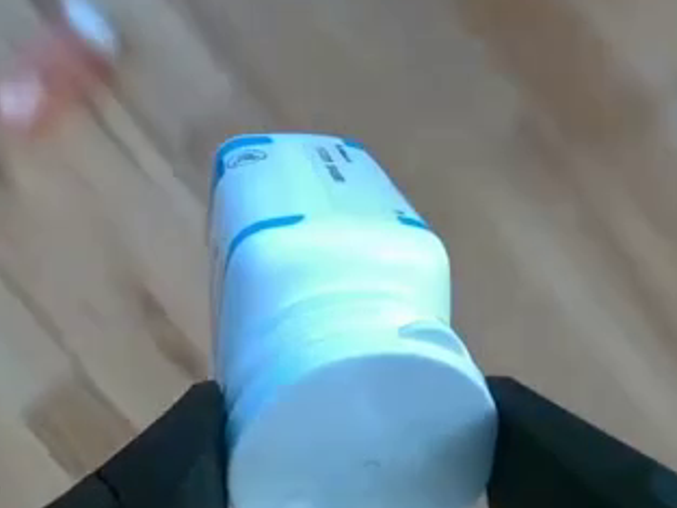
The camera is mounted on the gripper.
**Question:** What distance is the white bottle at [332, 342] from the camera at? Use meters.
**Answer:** 0.09 metres

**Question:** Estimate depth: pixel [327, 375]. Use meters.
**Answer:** 0.09 metres

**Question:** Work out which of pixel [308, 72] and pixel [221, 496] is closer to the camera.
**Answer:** pixel [221, 496]

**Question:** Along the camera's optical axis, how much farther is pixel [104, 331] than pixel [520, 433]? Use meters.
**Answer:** 0.22 metres

